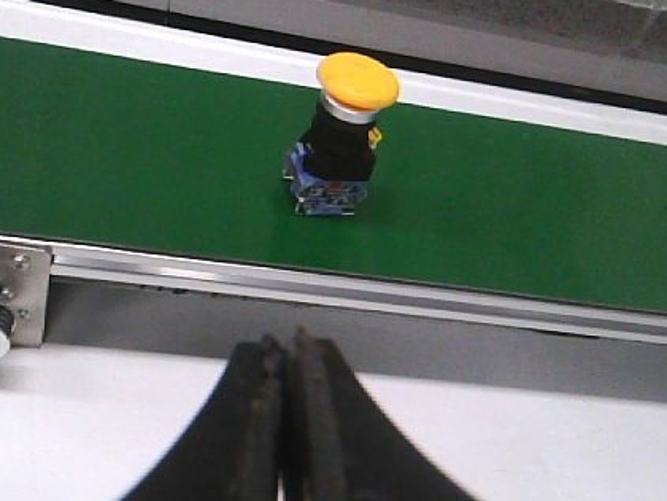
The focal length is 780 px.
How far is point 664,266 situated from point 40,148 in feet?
1.066

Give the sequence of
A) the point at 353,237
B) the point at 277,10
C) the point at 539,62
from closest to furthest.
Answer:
the point at 353,237, the point at 277,10, the point at 539,62

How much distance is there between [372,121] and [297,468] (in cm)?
26.0

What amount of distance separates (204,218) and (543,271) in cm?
17.1

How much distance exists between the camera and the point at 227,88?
0.438 meters

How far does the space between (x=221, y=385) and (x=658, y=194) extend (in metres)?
0.428

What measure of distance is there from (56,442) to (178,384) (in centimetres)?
6.3

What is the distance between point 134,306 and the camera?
0.401m

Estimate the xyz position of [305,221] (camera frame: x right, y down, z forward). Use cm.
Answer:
(-1.3, -1.4, 37.7)

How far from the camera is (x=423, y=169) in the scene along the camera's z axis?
433 mm

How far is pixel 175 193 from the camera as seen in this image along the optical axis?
0.365 metres

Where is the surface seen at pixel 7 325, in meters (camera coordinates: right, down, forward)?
(-0.139, 0.032, 0.325)

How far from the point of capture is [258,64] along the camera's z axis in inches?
23.32

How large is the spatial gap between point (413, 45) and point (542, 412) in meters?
0.329

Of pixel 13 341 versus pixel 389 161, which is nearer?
pixel 13 341

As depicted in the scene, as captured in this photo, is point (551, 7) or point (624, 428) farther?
point (551, 7)

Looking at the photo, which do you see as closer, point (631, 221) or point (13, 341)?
point (13, 341)

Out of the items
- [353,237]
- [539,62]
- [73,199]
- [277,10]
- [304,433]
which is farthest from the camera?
[539,62]

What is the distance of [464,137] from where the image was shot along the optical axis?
0.465 m

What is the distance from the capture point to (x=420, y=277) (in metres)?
0.372

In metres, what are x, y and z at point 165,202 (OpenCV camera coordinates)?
(-0.078, -0.022, 0.359)

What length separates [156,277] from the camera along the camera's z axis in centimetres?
34.2

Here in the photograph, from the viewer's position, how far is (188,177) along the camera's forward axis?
37.6 cm
